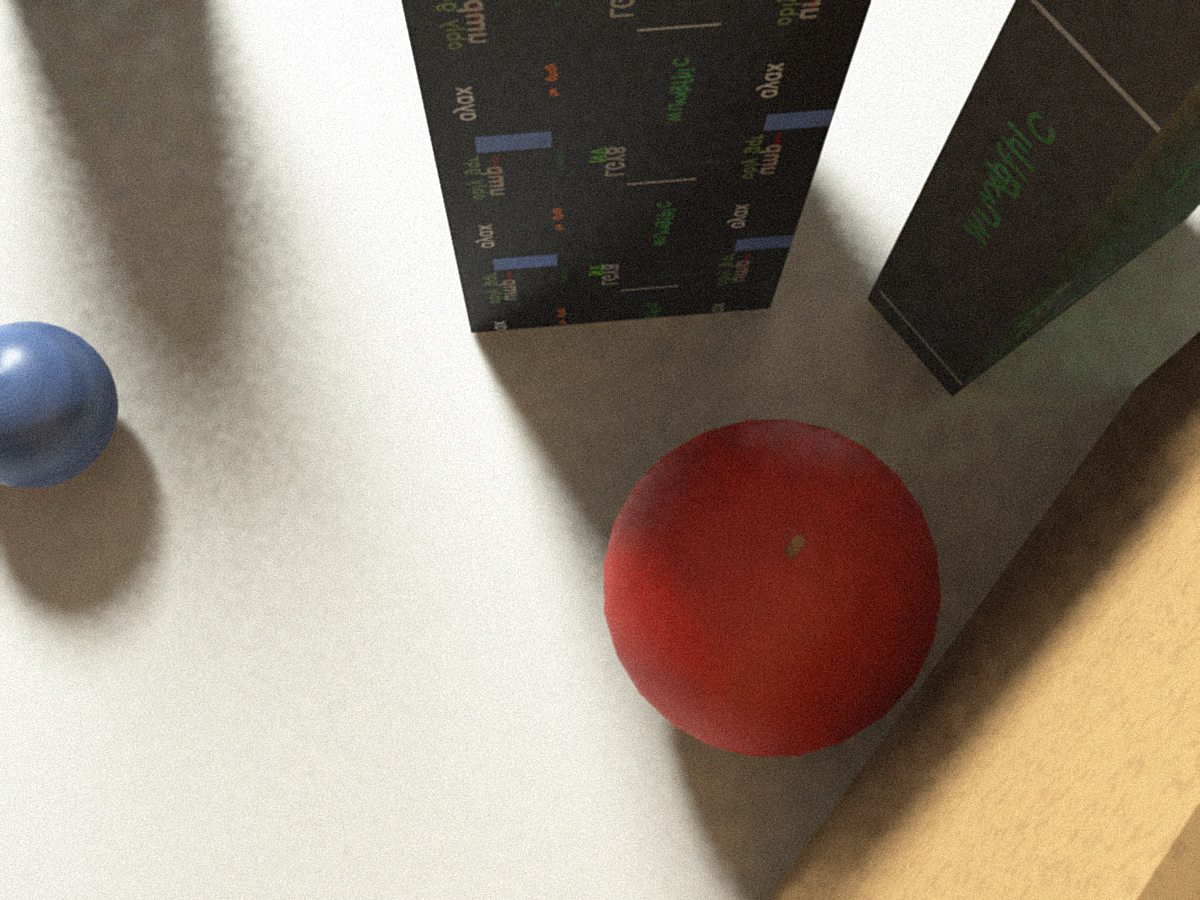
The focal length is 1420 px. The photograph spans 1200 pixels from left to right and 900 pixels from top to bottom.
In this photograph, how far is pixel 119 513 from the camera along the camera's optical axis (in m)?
0.351

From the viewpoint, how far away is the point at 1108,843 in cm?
13.3

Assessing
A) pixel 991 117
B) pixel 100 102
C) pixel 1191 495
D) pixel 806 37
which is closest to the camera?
pixel 1191 495

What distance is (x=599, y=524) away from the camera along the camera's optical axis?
0.351 meters

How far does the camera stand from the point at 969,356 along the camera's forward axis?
339 millimetres

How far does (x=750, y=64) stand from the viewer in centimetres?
25.3

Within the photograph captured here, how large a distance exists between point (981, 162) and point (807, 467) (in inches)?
2.75

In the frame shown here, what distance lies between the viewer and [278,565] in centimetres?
34.8

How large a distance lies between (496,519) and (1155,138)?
0.180 meters

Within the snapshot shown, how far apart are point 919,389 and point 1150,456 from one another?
10.0 centimetres

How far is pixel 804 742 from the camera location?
29.3 cm

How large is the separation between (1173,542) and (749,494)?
0.101 meters

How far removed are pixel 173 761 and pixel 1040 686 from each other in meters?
0.210

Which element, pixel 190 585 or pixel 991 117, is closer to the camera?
pixel 991 117

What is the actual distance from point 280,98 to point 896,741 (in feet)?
0.761

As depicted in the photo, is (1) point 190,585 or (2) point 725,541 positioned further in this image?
(1) point 190,585

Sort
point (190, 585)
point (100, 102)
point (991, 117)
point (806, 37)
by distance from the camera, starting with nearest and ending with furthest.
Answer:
point (806, 37) < point (991, 117) < point (190, 585) < point (100, 102)

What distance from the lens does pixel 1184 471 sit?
226mm

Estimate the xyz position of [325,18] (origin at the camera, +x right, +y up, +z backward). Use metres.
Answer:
(-0.076, 0.119, -0.391)

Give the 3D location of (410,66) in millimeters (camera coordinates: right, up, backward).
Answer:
(-52, 105, -387)

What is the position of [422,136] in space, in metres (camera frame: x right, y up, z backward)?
(-0.048, 0.084, -0.381)

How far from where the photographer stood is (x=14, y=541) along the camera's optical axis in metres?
0.349

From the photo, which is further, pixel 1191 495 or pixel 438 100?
pixel 438 100
